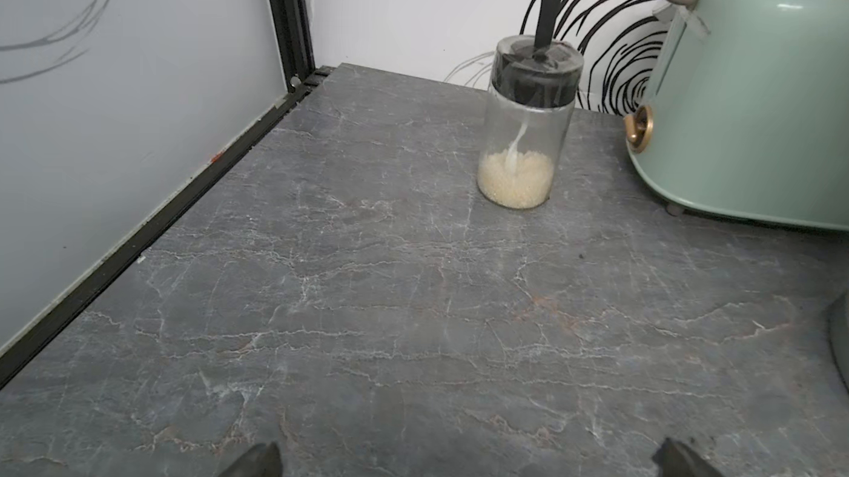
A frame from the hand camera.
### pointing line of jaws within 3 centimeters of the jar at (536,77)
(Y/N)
N

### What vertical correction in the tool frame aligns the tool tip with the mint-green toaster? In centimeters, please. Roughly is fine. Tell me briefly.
Moving 4 centimeters up aligns it.

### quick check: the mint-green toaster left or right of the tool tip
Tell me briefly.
Hmm, right.

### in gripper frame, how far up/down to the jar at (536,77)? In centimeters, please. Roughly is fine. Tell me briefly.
The gripper should go 5 centimeters up.

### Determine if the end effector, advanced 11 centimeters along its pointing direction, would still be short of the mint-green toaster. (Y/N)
Y

